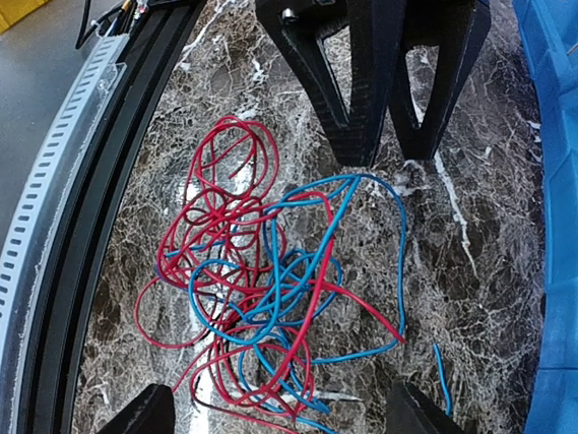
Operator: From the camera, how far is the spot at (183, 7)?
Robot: 0.331 meters
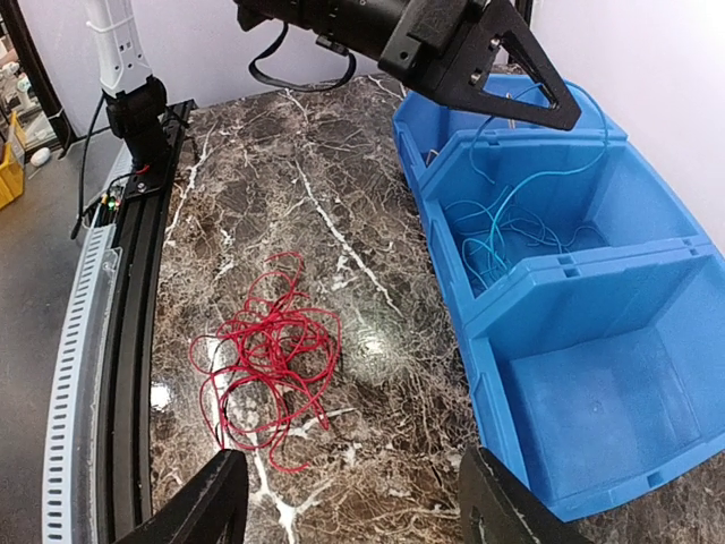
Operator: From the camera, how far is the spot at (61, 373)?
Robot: 0.320 meters
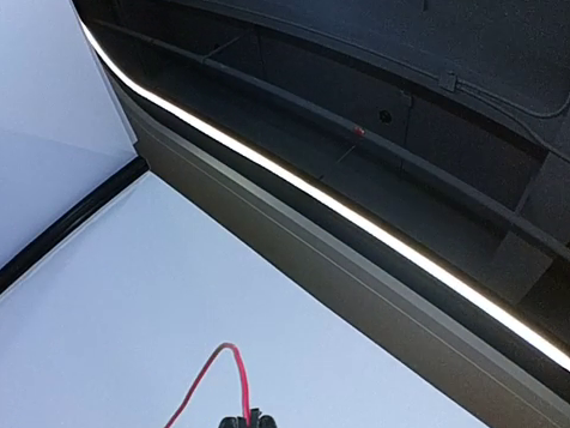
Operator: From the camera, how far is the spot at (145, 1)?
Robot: 3.405 meters
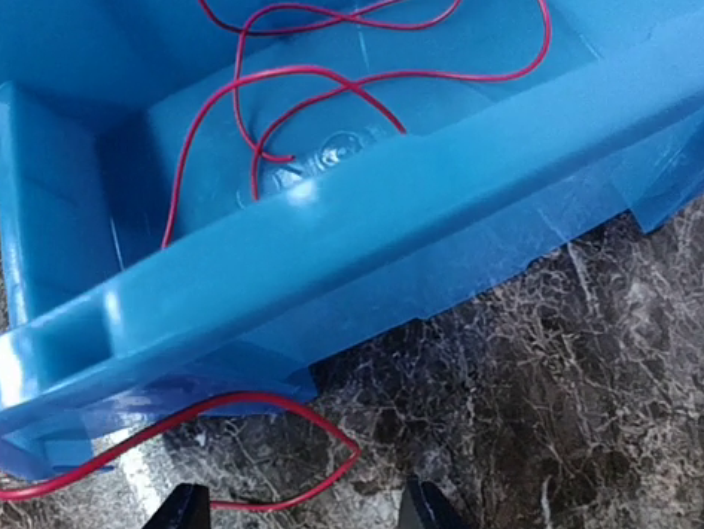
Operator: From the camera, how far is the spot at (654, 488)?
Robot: 0.134 meters
